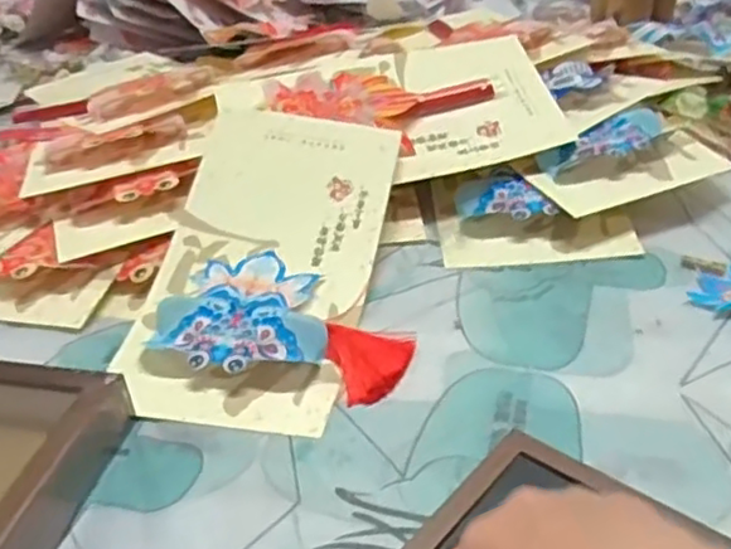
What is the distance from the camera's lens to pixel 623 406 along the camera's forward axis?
1.713 feet

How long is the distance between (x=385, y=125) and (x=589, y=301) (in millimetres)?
257

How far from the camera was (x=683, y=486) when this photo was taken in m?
0.464

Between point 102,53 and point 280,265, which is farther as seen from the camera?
point 102,53

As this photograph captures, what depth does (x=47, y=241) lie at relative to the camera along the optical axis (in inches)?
26.73

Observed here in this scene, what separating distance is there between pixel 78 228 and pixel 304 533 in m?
0.374

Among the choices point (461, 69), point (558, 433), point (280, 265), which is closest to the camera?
point (558, 433)

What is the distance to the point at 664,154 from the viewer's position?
0.734 m

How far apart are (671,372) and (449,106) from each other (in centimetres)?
35.3

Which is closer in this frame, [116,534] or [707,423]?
[116,534]

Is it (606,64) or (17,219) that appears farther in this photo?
(606,64)

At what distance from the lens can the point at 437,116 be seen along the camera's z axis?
762 millimetres

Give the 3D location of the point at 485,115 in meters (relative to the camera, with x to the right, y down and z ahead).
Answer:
(0.119, -0.158, 0.761)

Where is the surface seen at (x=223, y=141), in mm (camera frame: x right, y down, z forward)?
(-131, -123, 709)

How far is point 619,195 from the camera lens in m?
0.695

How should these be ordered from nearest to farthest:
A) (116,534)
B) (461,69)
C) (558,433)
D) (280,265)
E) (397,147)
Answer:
(116,534) → (558,433) → (280,265) → (397,147) → (461,69)

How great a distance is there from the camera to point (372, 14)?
114.1cm

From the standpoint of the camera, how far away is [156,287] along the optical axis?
63.4 cm

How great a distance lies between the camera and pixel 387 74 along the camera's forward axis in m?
0.792

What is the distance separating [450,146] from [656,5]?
48.4 cm

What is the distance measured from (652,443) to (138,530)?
325mm

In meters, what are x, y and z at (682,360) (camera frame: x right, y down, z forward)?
(0.229, 0.062, 0.555)

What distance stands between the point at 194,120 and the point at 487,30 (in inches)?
15.15
